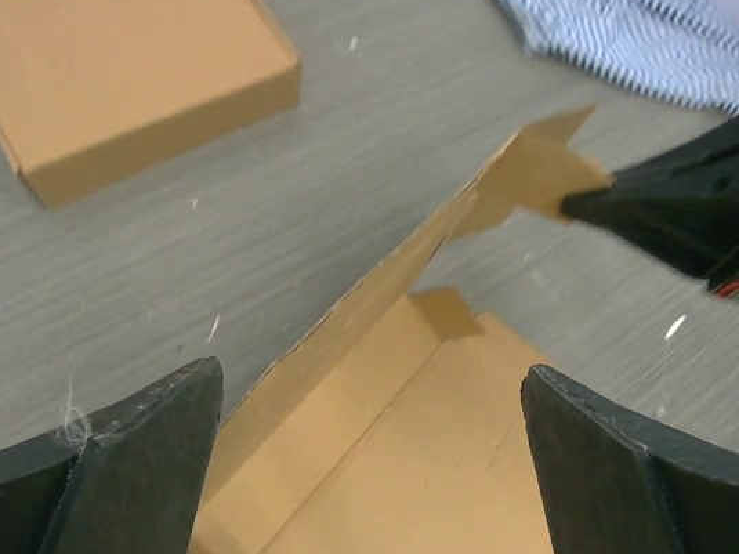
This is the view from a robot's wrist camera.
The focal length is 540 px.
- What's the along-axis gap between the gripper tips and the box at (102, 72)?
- around 368 millimetres
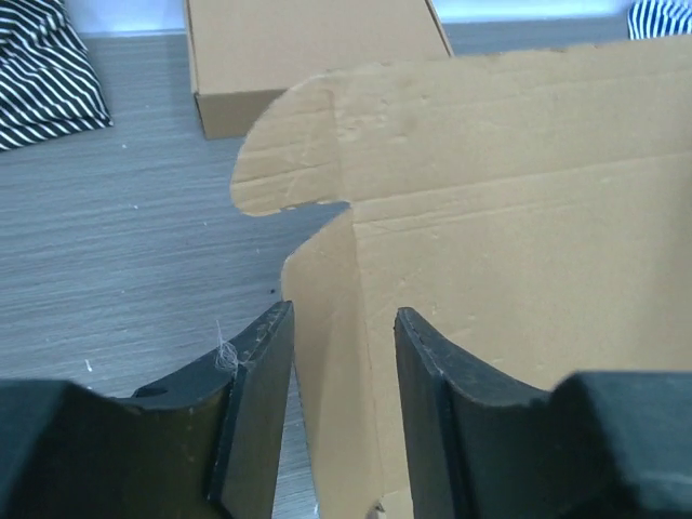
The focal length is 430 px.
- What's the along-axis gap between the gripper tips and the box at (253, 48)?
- around 331 millimetres
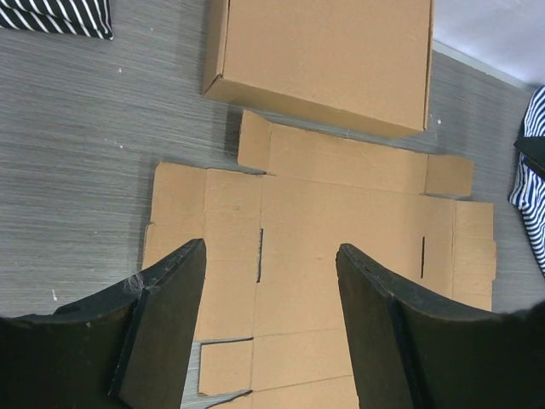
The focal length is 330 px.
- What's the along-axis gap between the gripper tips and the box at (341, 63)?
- around 255 millimetres
